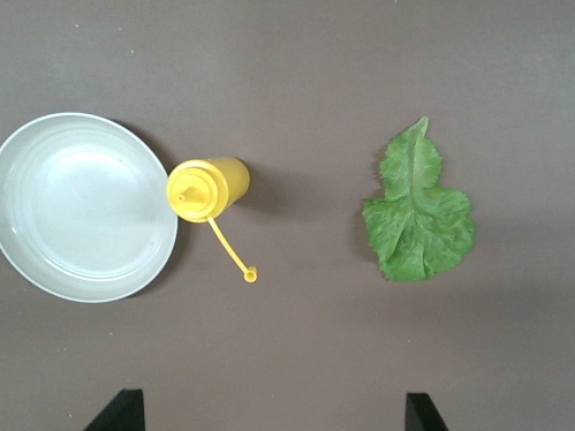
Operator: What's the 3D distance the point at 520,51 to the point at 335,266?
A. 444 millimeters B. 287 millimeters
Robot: B. 287 millimeters
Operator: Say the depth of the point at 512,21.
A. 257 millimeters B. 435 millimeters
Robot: B. 435 millimeters
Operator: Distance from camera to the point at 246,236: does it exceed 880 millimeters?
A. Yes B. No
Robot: B. No
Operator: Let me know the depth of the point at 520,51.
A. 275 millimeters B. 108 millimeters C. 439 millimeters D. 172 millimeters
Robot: C. 439 millimeters
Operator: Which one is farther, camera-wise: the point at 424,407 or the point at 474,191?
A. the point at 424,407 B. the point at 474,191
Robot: B. the point at 474,191
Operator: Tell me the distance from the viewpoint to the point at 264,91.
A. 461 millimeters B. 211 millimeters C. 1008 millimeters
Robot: A. 461 millimeters
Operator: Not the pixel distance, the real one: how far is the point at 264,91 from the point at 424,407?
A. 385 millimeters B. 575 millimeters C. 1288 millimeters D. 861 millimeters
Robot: A. 385 millimeters
